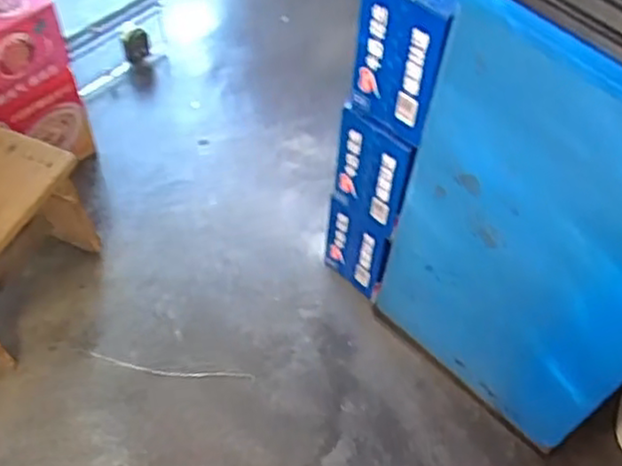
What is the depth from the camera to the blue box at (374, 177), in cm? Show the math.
Edges: (346, 105), (391, 233)
Actual size across the line of sight: about 20.8 cm
Apparent size = sqrt((391 - 346)^2 + (233 - 105)^2) = 136 px
Focal length: about 710 px
Distance from the camera = focal length * actual size / apparent size = 710 * 20.8 / 136 = 108.6 cm
